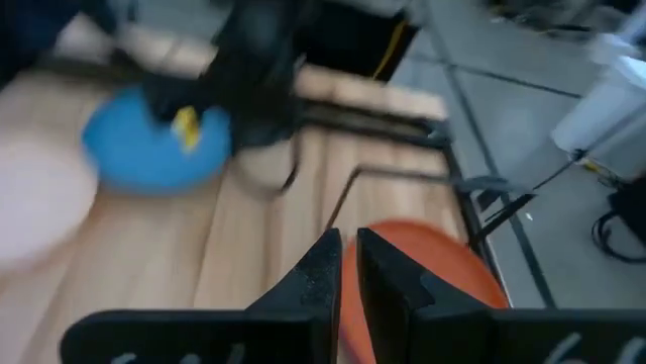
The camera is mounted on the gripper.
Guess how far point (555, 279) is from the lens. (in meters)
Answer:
1.65
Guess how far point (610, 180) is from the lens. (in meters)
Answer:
2.33
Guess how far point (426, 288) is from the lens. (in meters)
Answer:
0.07
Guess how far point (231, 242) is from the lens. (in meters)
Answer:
0.42
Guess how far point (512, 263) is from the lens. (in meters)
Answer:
1.66
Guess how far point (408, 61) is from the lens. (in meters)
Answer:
2.85
